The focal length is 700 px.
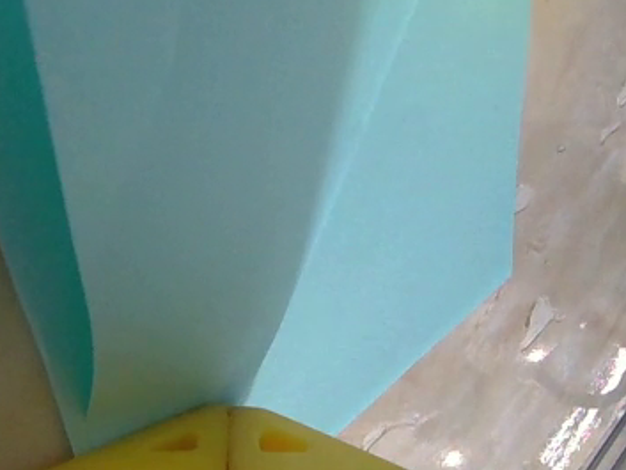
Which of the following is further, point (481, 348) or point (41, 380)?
point (481, 348)

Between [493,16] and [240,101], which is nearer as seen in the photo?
[240,101]

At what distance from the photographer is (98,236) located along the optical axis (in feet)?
0.22

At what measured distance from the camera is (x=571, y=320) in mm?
197

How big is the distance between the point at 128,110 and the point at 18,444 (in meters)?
0.04

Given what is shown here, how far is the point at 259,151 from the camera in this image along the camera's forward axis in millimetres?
81

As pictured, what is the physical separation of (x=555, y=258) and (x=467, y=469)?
0.05 meters

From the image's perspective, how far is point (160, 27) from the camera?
6.5 cm

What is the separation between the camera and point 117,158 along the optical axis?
6.6 centimetres

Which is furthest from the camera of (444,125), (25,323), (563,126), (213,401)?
(563,126)

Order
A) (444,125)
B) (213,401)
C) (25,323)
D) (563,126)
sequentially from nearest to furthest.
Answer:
(25,323) < (213,401) < (444,125) < (563,126)

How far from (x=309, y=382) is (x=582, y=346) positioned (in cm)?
13.1

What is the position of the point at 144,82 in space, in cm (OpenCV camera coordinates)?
(-1.6, -1.5, 6.6)

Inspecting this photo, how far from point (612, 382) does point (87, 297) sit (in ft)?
0.74

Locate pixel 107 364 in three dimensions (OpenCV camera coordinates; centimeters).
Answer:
(-2.2, 1.4, 7.5)

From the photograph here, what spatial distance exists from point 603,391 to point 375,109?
0.624 feet

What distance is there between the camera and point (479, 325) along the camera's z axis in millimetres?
151

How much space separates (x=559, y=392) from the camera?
0.693ft

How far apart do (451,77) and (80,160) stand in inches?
2.55

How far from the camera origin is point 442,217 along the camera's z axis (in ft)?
0.40

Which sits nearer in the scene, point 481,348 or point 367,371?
point 367,371

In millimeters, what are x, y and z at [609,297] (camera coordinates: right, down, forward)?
(85, 18, 217)

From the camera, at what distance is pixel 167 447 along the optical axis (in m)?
0.08
